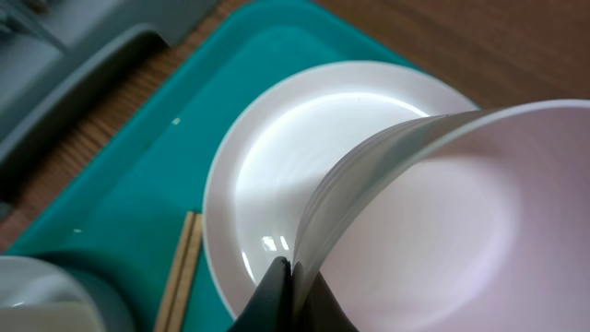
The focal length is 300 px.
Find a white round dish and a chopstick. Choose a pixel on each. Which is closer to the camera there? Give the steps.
White round dish: pixel (345, 100), depth ≈ 20.4 cm
Chopstick: pixel (177, 293), depth ≈ 17.9 cm
Compare the depths: 17.9 < 20.4
Closer to the camera: chopstick
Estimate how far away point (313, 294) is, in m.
0.069
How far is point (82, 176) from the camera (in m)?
0.190
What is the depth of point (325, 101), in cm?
20.2
